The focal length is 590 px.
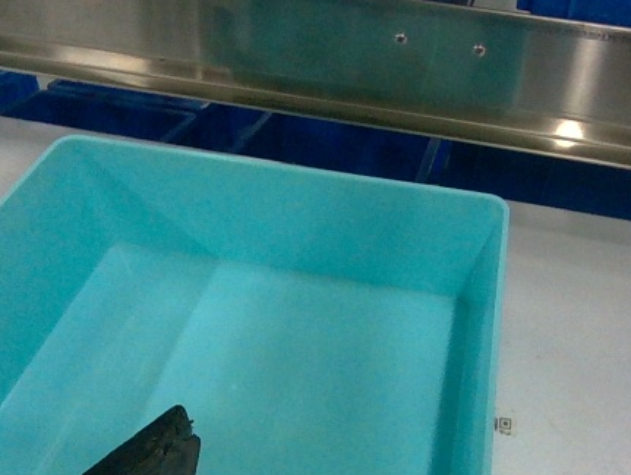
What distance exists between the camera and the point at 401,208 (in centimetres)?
40.3

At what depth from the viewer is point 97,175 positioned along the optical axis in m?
0.456

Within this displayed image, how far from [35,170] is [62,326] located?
0.367 feet

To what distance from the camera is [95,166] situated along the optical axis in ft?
1.479

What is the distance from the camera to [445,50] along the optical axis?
16.92 inches

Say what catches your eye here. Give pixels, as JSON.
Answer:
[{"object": "small white tag", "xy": [505, 427]}]

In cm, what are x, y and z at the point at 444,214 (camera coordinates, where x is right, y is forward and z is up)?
(8.8, 39.7, 1.6)

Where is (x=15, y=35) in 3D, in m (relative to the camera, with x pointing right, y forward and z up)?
(-0.254, 0.551, 0.170)

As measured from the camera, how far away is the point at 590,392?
1.239 feet

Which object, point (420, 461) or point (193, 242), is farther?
point (193, 242)

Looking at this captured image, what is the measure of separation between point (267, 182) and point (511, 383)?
0.721 feet

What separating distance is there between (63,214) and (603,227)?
1.425 feet

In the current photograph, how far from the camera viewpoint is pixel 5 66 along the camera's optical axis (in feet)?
1.819

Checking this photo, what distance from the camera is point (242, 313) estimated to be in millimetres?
448

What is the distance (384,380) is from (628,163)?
0.248m

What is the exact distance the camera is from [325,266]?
46.2 cm
